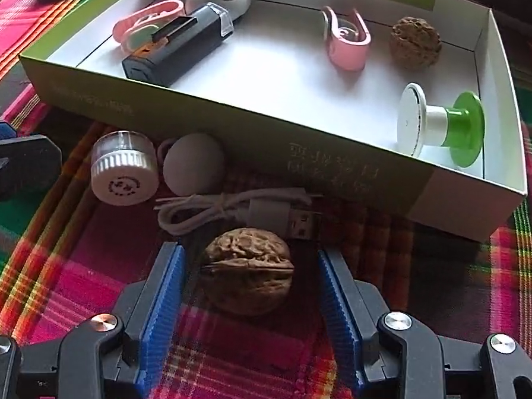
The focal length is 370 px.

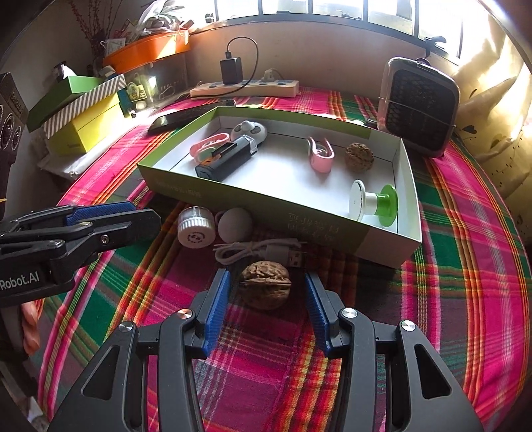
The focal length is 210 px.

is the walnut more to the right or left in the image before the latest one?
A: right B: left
A
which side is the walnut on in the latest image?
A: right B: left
A
